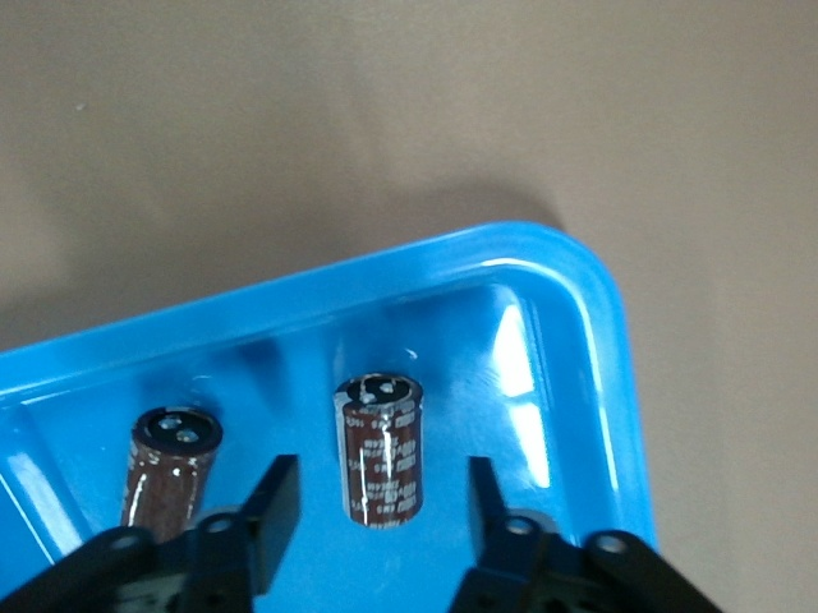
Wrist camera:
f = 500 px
Input: Is moving up or moving down in the wrist cam view what aims the gripper at the shallow bright-blue plastic tray seen at (601, 383)?
Output: up
Input: sideways and vertical correction to aim the gripper at the brown cylindrical electrolytic capacitor seen at (380, 447)? Use cm. Number only. Positive means right and up.
Output: [0.0, 2.0]
Input: how much to nudge the hand left or right for the shallow bright-blue plastic tray seen at (601, 383)
Use cm. Number only. Use signs: + is right.
Output: 6.8
